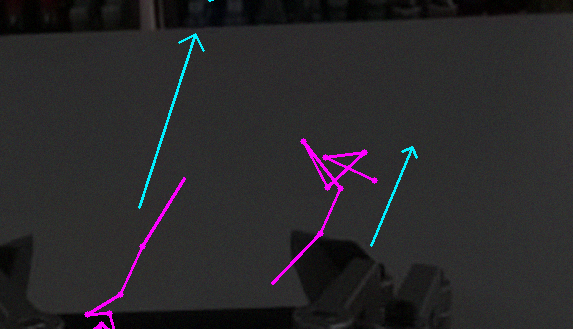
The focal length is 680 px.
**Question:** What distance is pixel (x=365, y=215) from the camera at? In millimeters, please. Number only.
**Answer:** 381

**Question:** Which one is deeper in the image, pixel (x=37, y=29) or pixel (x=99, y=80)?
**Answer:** pixel (x=37, y=29)

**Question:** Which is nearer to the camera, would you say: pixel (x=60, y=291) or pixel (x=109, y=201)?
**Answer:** pixel (x=60, y=291)

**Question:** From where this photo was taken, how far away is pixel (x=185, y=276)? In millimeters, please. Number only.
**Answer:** 334

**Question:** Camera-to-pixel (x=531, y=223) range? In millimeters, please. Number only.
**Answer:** 379

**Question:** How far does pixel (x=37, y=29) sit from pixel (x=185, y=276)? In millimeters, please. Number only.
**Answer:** 1245

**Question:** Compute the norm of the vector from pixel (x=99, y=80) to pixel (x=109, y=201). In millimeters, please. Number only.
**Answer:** 176

